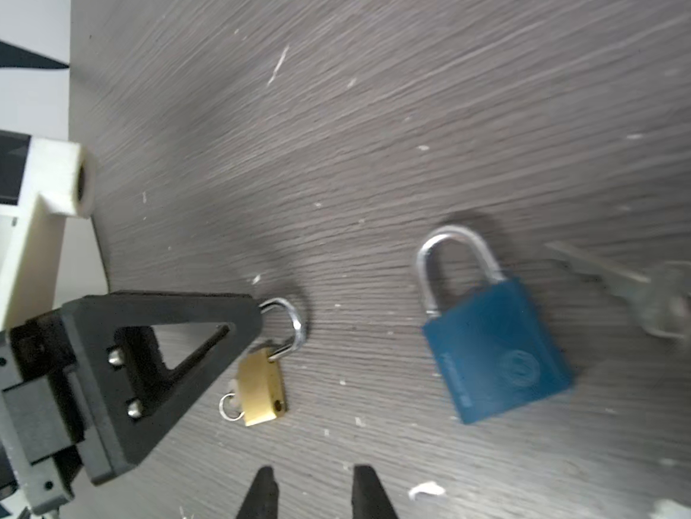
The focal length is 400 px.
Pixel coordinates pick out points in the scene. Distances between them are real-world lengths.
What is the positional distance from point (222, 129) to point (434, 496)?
0.232 meters

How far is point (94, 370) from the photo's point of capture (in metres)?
0.150

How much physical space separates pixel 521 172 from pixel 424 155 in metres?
0.039

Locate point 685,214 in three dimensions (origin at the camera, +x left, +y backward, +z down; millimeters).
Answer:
(-91, -115, -11)

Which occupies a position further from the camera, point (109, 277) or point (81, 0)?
point (81, 0)

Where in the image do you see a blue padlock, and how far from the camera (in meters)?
(494,354), 0.131 meters

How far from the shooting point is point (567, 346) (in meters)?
0.131

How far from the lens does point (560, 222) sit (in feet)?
0.440

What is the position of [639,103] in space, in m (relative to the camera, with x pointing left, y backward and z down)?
(-0.085, -0.122, -0.042)

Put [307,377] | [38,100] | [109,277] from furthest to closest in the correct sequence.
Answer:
[38,100], [109,277], [307,377]

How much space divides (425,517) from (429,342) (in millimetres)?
67

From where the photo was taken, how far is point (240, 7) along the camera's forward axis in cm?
25.7

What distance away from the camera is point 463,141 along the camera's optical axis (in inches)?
6.13

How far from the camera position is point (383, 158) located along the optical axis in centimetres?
17.9

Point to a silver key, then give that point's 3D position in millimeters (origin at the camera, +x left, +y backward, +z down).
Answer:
(636, 283), at (-83, -120, 6)

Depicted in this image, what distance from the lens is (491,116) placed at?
14.9 centimetres

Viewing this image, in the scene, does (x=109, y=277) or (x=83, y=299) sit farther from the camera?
(x=109, y=277)

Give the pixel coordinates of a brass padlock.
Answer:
(262, 392)

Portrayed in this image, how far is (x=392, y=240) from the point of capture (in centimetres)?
17.4

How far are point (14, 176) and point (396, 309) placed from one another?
17.2cm
